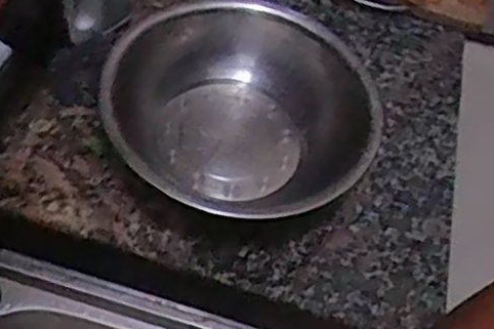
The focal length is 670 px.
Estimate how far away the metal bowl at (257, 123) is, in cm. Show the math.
Endpoints: (100, 108), (382, 110)
Physical span ≈ 30.0 cm
Span in pixels = √((382 - 100)² + (110 - 108)²) = 282 px
Depth = focal length × physical span / span in pixels = 670 × 30.0 / 282 = 71.3 cm
